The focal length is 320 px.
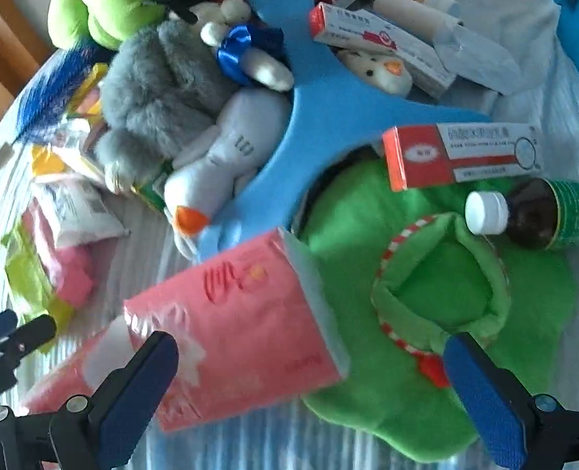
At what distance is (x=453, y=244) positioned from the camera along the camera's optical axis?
184 millimetres

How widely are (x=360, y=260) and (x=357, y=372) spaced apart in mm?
68

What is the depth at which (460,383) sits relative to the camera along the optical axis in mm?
90

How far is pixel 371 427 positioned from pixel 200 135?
0.219 meters

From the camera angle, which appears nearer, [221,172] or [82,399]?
[82,399]

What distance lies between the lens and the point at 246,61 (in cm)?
19.0

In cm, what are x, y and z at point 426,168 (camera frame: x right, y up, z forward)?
(8.1, 4.0, 17.7)

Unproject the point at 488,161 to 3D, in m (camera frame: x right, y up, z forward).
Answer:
(0.129, 0.049, 0.177)

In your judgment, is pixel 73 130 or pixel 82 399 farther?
pixel 73 130

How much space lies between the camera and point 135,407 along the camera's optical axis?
0.077 m

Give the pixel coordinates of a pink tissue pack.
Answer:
(245, 323)

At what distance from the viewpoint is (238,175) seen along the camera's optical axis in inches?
8.51

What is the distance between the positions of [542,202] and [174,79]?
0.253 meters

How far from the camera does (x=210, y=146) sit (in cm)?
20.9

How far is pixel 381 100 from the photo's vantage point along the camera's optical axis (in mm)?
203

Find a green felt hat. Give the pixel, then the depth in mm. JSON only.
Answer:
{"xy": [444, 302], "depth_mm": 176}

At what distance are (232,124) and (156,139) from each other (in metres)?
0.054

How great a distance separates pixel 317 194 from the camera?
21.9 cm

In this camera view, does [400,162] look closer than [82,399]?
No
